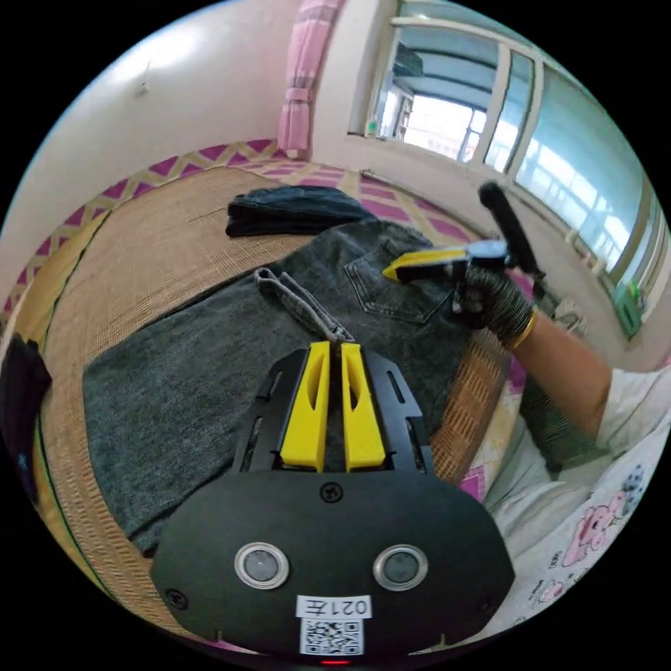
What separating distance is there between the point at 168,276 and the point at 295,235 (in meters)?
0.244

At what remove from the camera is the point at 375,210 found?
57.6 centimetres

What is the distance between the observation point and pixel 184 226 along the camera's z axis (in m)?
0.335

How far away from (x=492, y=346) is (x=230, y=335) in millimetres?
394

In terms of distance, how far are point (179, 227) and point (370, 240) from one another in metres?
0.451

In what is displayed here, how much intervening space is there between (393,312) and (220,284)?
24.1 cm

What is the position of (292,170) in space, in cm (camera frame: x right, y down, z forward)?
(-27.1, -98.1, 86.5)

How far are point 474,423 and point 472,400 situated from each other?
3.0cm

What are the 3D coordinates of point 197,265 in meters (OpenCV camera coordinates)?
(-0.233, -0.124, 0.260)

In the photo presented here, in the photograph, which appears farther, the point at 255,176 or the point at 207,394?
the point at 255,176

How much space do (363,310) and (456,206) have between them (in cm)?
99.9

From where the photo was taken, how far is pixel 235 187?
0.545 meters

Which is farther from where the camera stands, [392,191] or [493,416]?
[392,191]

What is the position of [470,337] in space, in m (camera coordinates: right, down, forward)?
(0.210, -0.005, 0.276)

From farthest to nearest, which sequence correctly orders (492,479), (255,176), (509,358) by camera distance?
(255,176) → (509,358) → (492,479)

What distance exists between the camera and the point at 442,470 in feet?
0.540

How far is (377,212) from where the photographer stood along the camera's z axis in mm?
565

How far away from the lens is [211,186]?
22.58 inches

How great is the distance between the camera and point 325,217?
35.7 centimetres

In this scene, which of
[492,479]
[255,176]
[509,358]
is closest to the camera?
[492,479]

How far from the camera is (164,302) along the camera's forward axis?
0.209m

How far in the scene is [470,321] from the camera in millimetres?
249
